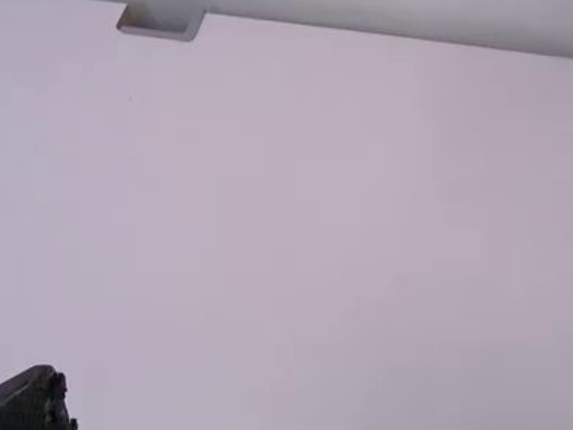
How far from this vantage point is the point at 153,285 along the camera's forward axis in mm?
349

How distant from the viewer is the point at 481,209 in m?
0.349

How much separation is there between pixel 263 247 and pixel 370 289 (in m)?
0.070

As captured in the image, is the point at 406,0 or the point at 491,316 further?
the point at 406,0

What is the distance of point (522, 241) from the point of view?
0.337 metres

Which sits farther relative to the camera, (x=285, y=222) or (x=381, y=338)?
(x=285, y=222)

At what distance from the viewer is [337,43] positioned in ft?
1.392

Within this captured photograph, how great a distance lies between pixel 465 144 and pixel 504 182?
0.037m

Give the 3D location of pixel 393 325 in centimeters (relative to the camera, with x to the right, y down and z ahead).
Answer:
(6.0, 6.2, 32.2)

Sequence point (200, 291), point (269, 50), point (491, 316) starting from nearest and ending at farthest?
point (491, 316), point (200, 291), point (269, 50)

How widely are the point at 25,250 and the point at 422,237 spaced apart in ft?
0.795

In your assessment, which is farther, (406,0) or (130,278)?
(406,0)

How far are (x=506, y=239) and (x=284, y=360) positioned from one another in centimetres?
14.9

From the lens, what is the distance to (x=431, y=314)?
1.059 feet

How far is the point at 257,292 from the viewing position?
34.0 centimetres

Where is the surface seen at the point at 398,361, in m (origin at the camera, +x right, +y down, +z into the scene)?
(0.061, 0.080, 0.313)

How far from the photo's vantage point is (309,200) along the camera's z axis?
0.365m

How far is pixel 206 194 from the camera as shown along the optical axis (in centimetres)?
37.4

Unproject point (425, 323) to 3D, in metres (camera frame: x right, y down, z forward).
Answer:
(0.078, 0.061, 0.321)

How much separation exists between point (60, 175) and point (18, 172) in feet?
0.096

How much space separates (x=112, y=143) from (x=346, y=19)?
202mm

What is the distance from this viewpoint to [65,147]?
403mm

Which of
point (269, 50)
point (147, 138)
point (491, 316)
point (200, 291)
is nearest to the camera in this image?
point (491, 316)
